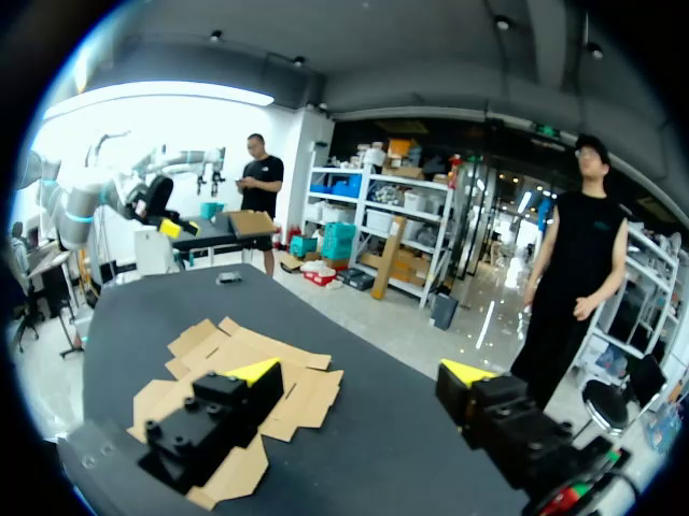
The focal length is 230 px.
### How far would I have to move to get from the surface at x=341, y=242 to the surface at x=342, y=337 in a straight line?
About 2.41 meters, straight-line.

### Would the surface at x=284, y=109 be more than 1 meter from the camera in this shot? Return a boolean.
true

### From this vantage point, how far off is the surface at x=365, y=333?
Approximately 1.90 meters.

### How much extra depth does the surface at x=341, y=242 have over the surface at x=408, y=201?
About 0.38 meters.

